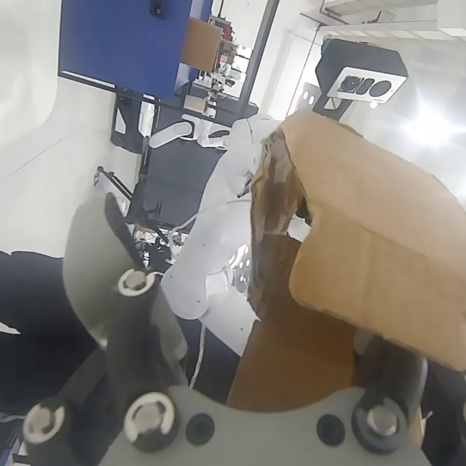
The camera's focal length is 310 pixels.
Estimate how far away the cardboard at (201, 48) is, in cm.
56.7
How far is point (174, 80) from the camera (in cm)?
57.4
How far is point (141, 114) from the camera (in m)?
2.970
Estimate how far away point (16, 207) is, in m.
1.639
